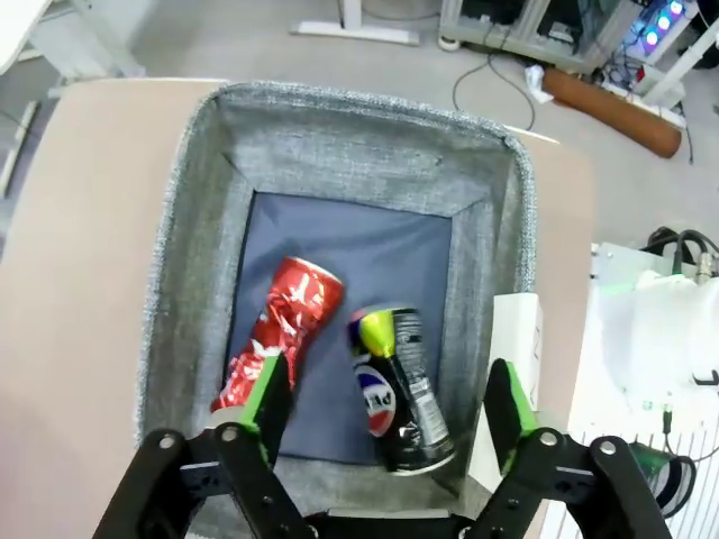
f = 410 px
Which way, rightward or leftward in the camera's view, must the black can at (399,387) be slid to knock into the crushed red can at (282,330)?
leftward
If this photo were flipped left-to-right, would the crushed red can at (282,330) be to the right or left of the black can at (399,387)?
right
